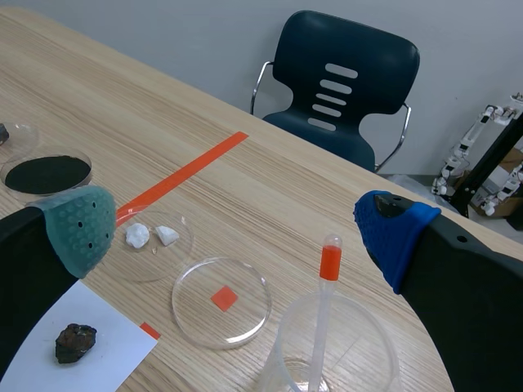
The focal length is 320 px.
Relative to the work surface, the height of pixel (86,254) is 190 mm.
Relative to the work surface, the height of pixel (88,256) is 188 mm.
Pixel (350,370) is 16 mm above the work surface.
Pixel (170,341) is 0 mm above the work surface.
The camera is 278 mm above the work surface.
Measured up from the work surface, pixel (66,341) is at 19 mm.
